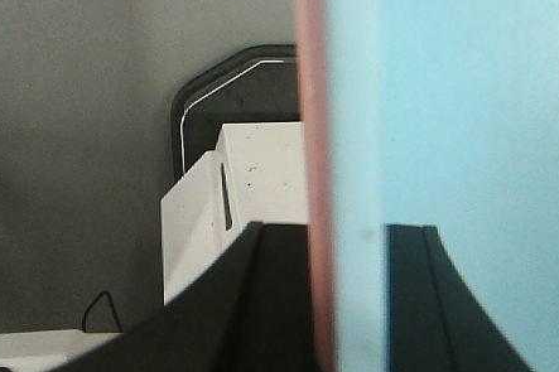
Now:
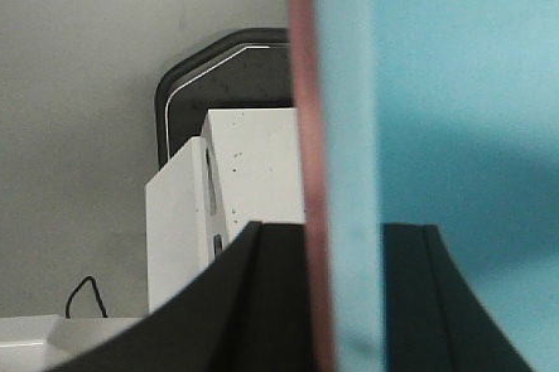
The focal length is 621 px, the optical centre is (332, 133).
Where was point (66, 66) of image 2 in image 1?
[82, 84]
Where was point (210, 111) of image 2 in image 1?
[224, 126]
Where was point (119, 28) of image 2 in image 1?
[133, 47]
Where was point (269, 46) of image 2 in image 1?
[283, 60]
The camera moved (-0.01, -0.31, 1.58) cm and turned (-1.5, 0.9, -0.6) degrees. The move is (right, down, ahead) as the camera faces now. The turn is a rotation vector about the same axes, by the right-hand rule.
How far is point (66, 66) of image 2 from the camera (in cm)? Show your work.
Match in image 1: (82, 84)
Lens distortion: small
Corrected for the turn = (82, 84) rotated by (1.5, -0.9, 0.6) degrees = (71, 65)
Parallax in x = 71 - 66 = 5 px, too small to triangulate
Depth ≈ 93.9 cm
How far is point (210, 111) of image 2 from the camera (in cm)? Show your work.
Match in image 1: (224, 126)
Lens distortion: small
Corrected for the turn = (224, 126) rotated by (1.5, -0.9, 0.6) degrees = (214, 109)
Parallax in x = 214 - 210 = 4 px, too small to triangulate
Depth ≈ 86.2 cm
